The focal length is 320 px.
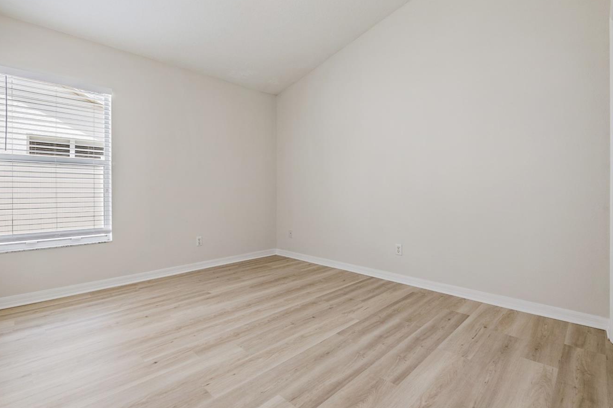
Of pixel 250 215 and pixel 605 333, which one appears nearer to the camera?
pixel 605 333

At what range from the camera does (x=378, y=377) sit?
1.82 m

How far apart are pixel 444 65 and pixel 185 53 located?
9.21 feet

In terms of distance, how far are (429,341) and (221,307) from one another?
168 centimetres

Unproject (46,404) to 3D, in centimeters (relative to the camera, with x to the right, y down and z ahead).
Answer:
(-125, 96, 148)

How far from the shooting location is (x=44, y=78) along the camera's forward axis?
284cm

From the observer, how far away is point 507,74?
297 centimetres

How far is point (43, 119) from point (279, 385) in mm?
3177

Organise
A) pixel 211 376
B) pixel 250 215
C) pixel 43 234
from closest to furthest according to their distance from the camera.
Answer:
pixel 211 376, pixel 43 234, pixel 250 215

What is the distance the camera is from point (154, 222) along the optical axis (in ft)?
11.9

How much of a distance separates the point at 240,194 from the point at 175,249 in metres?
1.21

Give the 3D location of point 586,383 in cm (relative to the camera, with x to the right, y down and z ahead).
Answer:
(149, 95, 184)

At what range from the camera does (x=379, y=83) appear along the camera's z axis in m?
3.81

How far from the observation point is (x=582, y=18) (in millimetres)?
2638

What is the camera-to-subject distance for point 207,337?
2229mm

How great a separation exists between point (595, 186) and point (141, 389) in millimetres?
3420

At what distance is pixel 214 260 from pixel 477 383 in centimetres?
329

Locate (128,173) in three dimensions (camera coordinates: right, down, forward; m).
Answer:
(-1.97, -0.34, 3.40)

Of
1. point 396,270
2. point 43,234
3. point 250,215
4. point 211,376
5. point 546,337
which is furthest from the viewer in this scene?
point 250,215

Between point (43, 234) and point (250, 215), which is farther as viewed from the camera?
point (250, 215)

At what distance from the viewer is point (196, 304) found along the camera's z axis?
113 inches

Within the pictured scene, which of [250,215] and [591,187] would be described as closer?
[591,187]

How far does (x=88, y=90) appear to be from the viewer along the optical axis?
313 centimetres
